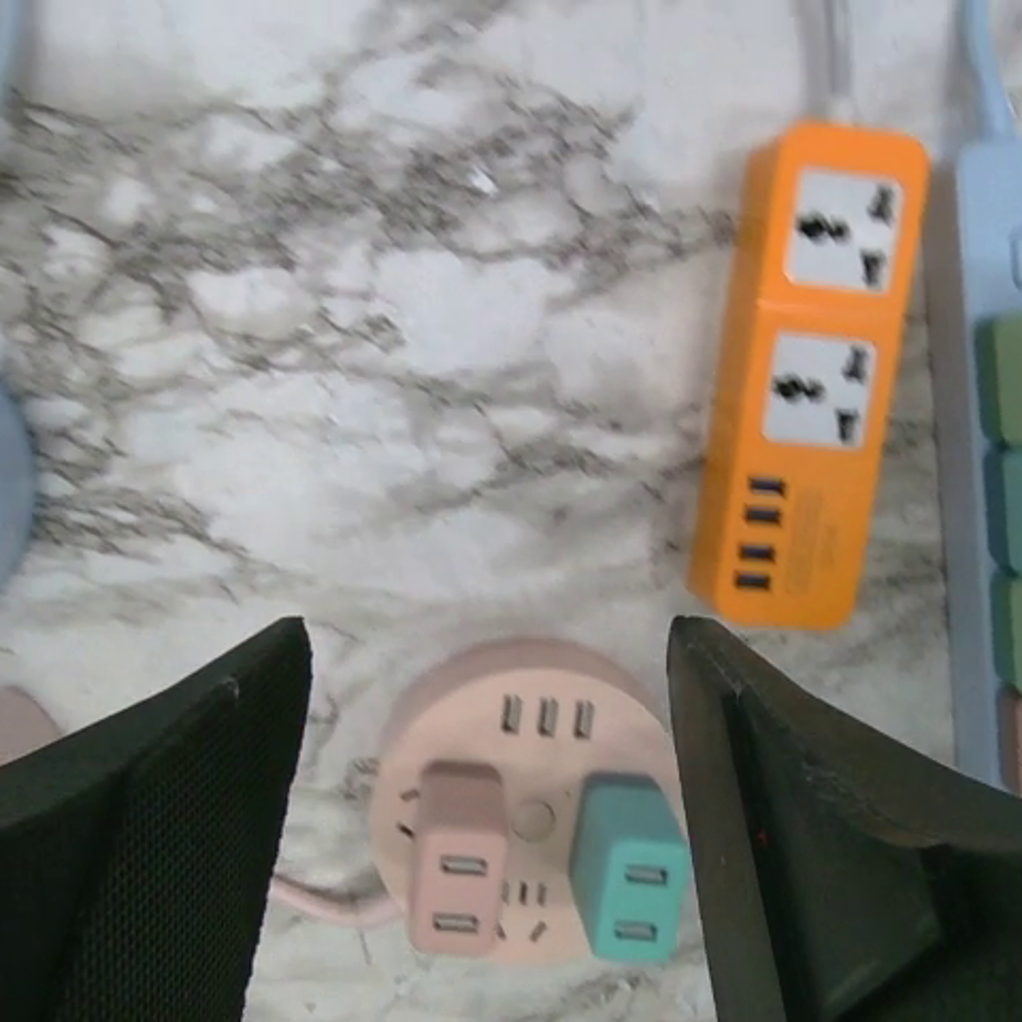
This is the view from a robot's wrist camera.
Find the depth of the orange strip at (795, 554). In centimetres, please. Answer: 30.0 cm
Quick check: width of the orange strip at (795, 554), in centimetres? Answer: 5.6 cm
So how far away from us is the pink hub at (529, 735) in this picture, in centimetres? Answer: 30.3 cm
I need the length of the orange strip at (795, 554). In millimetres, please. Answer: 157 mm
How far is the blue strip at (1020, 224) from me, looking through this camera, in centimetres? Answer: 29.2 cm
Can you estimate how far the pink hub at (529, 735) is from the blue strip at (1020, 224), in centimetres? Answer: 22.8 cm
